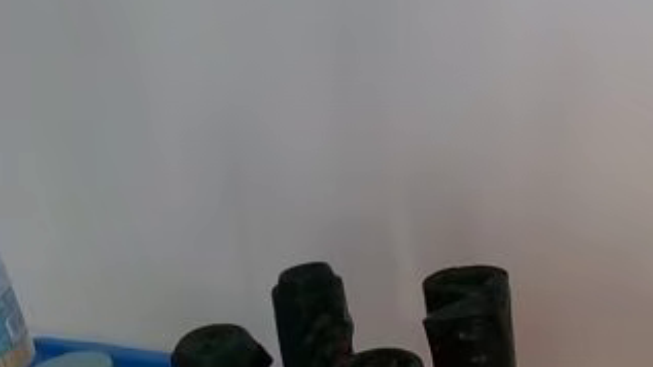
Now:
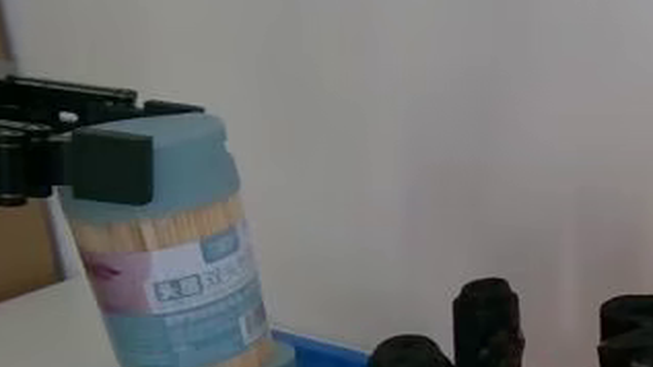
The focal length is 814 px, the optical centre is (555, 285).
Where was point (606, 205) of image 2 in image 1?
[436, 183]
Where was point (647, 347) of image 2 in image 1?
[473, 317]
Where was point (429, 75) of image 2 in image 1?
[241, 60]
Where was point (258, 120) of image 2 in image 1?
[59, 118]
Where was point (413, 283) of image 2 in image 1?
[246, 280]
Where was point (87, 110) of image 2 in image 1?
out of view
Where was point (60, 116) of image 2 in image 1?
out of view
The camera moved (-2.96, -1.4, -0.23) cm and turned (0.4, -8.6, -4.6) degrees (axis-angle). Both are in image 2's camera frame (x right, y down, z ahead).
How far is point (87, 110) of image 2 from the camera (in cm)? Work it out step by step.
In image 1: out of view, so can't triangulate
Estimated depth ≈ 26.5 cm
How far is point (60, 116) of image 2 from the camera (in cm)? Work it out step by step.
In image 1: out of view, so can't triangulate
Estimated depth ≈ 26.4 cm
